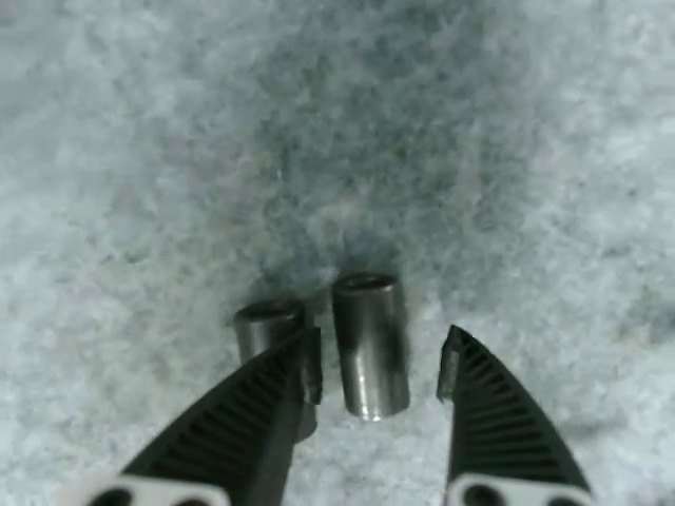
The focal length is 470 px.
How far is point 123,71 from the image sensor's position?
112 mm

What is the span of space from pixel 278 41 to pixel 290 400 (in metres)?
0.084

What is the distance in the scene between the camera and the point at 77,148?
115mm

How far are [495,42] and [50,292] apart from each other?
0.128 m

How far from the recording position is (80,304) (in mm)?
122

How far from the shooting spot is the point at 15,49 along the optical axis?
11.0 cm

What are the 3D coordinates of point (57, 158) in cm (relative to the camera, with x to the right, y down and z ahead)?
(-7.1, -2.3, 11.5)

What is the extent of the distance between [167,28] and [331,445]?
0.380 ft

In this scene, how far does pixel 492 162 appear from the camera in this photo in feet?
0.403

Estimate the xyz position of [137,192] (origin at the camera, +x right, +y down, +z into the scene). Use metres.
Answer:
(-0.053, -0.015, 0.118)

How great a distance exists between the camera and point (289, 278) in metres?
0.125

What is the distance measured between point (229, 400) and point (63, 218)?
0.064 meters

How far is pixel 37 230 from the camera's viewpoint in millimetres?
118

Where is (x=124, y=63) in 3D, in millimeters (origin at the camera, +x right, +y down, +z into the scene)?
(-53, -45, 112)

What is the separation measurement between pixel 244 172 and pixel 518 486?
0.089m

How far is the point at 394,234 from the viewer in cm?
12.4

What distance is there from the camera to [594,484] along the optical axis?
0.143 metres

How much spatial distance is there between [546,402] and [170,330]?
0.106 meters
